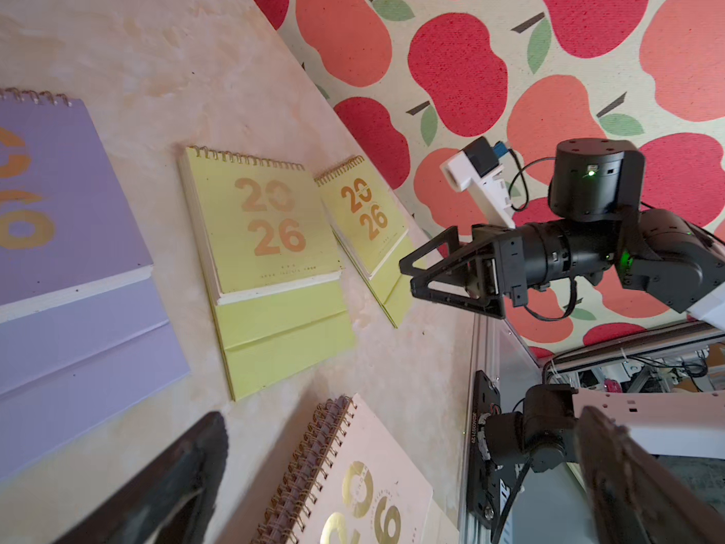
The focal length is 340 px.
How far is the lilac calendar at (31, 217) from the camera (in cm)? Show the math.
Actual span ≈ 14.7 cm
Opposite edges: (31, 92), (31, 313)
Span in pixels = 313 - 92 = 221 px
Distance from the camera = focal length × actual span / span in pixels = 340 × 14.7 / 221 = 22.6 cm
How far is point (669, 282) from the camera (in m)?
0.277
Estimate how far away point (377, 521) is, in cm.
28.8
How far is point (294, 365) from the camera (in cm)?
32.7
